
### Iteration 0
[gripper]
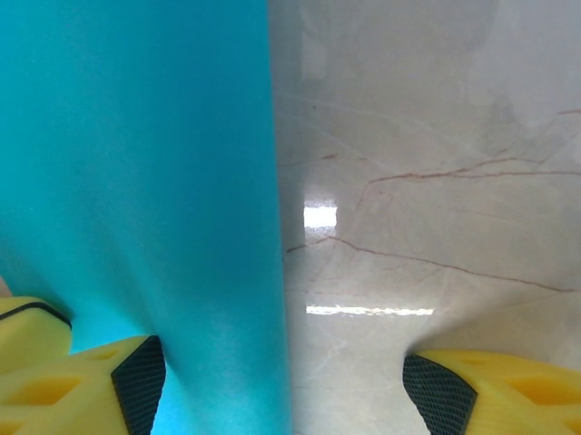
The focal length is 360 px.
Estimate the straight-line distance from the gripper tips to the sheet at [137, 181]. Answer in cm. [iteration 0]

5.7


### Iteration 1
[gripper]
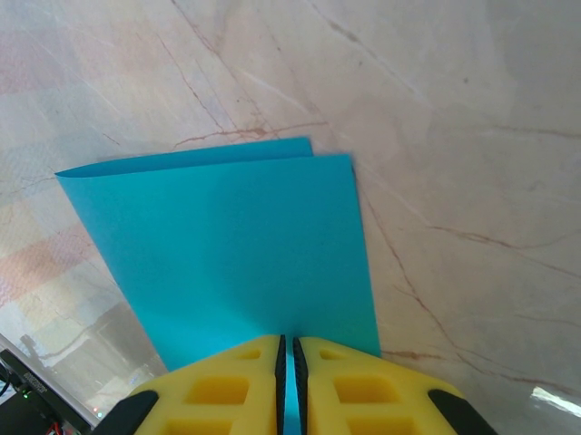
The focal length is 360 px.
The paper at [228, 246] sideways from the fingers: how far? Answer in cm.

left: 1.5


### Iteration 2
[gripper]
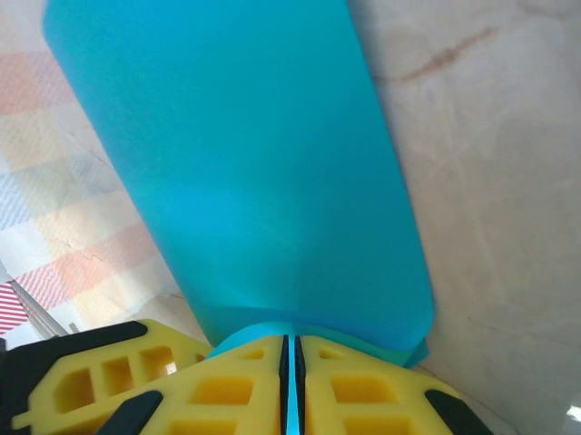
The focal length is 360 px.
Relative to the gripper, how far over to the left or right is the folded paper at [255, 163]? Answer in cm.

left: 0.8


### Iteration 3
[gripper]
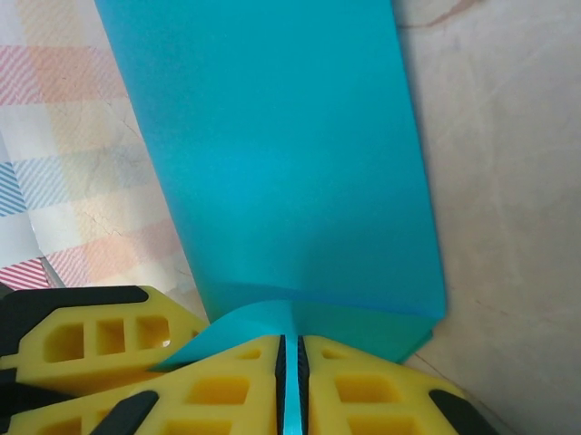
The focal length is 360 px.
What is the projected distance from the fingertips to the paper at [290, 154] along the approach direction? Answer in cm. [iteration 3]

0.8

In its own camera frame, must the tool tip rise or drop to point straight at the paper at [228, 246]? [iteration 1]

up

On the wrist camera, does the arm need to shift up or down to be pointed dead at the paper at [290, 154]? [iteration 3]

up

